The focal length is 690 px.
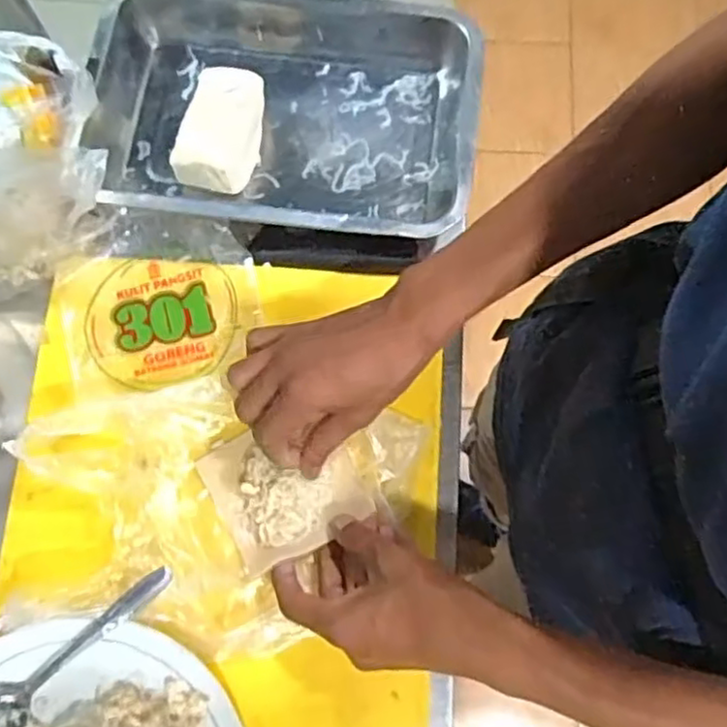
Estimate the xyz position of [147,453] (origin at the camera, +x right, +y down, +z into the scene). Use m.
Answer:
(-0.152, 0.063, 0.482)

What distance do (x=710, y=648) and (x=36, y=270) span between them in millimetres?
508

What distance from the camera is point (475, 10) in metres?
1.590

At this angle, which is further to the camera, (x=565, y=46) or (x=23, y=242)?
(x=565, y=46)

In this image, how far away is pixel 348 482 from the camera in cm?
47.4

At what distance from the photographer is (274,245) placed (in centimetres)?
52.2

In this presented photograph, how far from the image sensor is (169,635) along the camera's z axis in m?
0.436

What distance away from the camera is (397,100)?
577 mm

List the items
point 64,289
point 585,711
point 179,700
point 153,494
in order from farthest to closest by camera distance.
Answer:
point 64,289 → point 153,494 → point 179,700 → point 585,711

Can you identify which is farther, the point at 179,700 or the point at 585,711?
the point at 179,700

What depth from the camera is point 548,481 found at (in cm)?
45.0

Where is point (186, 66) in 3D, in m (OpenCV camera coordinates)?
(-0.150, -0.252, 0.584)

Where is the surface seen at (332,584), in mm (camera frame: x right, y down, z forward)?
(-20, 142, 440)

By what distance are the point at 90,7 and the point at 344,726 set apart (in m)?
1.720

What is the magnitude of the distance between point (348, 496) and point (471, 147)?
27.3cm

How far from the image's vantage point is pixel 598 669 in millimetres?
328

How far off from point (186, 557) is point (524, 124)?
1359mm

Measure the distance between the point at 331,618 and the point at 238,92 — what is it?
0.393 metres

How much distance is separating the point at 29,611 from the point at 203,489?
0.420 feet

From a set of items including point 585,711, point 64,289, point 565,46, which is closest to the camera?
point 585,711

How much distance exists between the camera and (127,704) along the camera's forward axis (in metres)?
0.419

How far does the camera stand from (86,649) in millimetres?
434

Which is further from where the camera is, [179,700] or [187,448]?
[187,448]
